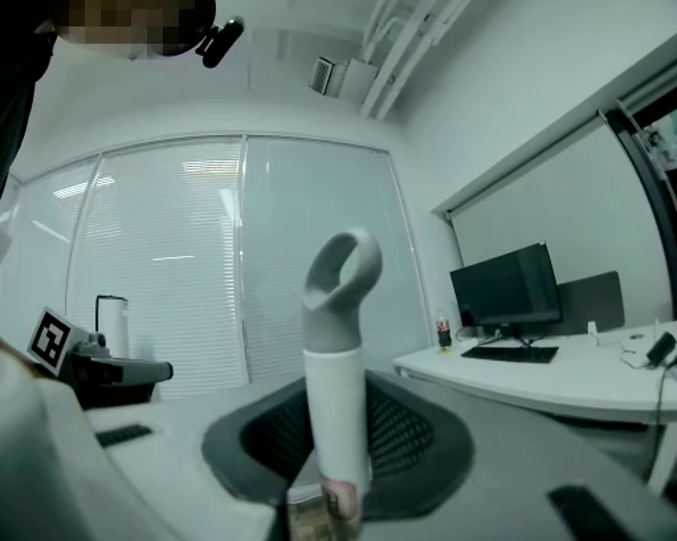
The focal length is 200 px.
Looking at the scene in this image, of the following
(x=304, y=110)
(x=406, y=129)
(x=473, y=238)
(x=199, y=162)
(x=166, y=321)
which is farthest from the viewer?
(x=406, y=129)

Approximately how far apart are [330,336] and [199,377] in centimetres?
114.3

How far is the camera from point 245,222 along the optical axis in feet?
3.62

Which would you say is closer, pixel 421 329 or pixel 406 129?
pixel 421 329

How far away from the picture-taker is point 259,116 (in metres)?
1.32

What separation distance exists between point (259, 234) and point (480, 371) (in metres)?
1.27

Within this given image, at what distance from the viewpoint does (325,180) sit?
1330mm

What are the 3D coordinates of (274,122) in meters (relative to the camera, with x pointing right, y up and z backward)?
(-0.506, 1.157, -1.345)

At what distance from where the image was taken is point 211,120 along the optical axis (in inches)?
47.34

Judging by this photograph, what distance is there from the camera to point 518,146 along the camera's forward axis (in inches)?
30.52

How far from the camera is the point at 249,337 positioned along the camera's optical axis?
0.96 m

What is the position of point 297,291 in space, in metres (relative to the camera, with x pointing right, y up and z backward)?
(-0.228, -0.113, -1.095)

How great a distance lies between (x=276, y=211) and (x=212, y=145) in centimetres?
72.7

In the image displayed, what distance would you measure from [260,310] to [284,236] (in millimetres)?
441

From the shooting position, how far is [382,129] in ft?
5.42

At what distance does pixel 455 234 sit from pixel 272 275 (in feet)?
4.85

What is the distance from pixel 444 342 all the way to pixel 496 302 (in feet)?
1.29

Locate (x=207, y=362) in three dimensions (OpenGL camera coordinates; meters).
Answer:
(-0.664, -0.457, -0.859)

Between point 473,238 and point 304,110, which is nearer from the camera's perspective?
point 473,238

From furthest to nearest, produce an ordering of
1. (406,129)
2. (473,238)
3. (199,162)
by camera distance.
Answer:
1. (406,129)
2. (473,238)
3. (199,162)

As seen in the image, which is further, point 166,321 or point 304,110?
point 304,110

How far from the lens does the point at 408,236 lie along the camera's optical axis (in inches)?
55.78

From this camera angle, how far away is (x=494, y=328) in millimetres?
948
